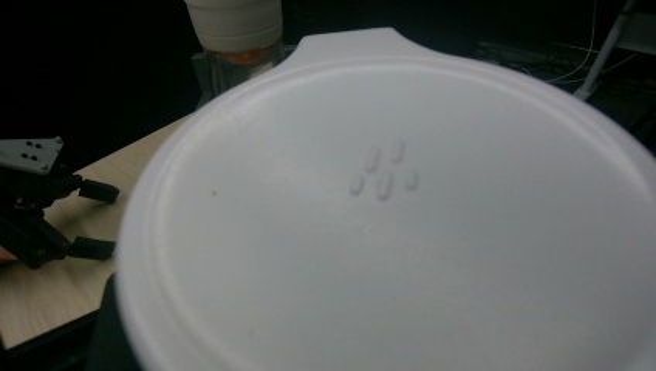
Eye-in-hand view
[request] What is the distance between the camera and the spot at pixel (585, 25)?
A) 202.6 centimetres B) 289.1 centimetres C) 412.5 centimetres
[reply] A)
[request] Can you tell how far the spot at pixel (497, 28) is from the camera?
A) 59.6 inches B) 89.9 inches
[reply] B)
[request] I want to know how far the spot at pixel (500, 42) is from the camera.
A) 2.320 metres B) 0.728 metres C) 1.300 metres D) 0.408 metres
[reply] A)
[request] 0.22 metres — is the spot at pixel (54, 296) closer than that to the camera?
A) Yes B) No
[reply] B)
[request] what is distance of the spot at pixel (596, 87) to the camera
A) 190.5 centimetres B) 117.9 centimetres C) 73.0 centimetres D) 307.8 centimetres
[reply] A)
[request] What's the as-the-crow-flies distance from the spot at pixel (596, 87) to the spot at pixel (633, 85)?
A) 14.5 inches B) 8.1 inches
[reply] B)
